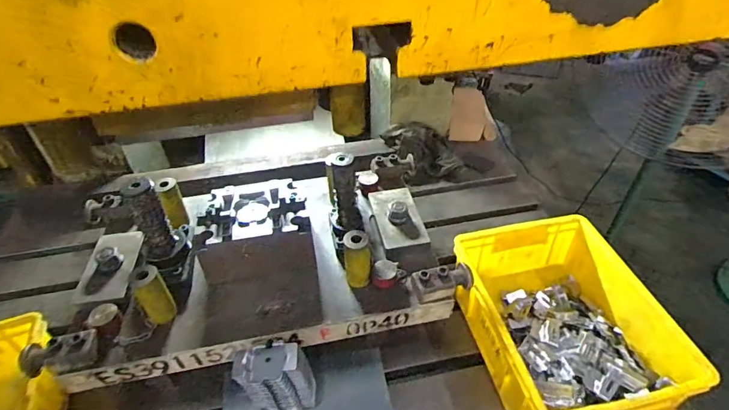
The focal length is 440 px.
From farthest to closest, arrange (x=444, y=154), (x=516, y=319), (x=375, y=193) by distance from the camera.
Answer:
(x=444, y=154), (x=375, y=193), (x=516, y=319)

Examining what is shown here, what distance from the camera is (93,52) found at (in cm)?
25.6

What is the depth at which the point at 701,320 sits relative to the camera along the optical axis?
7.517ft

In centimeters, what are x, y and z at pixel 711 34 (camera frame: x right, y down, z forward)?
(27.2, -13.3, 33.6)

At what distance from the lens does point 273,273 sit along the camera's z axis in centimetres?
74.0

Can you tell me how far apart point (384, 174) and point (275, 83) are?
60.3 centimetres

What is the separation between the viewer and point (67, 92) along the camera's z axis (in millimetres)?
267

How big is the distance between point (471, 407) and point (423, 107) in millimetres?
733

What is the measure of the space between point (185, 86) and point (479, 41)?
0.201 m

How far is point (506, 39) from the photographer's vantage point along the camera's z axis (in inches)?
11.97

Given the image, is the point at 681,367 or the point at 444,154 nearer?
the point at 681,367

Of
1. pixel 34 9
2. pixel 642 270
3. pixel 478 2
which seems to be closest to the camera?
pixel 34 9

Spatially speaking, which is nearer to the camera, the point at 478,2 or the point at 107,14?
the point at 107,14

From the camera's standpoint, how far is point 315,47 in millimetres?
279

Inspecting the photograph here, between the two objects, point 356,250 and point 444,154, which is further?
point 444,154

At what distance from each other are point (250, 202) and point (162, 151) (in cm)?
72.1

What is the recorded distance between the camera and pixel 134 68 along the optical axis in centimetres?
26.3

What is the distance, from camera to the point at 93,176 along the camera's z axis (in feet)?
3.521

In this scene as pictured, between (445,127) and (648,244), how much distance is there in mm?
1903

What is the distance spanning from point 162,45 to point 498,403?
699 mm

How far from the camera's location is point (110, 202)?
84.8 cm

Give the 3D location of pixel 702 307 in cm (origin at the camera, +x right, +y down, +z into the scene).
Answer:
(178.6, 54.2, 229.4)

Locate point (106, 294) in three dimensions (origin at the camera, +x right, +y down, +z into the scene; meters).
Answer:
(-0.422, 0.146, 0.718)
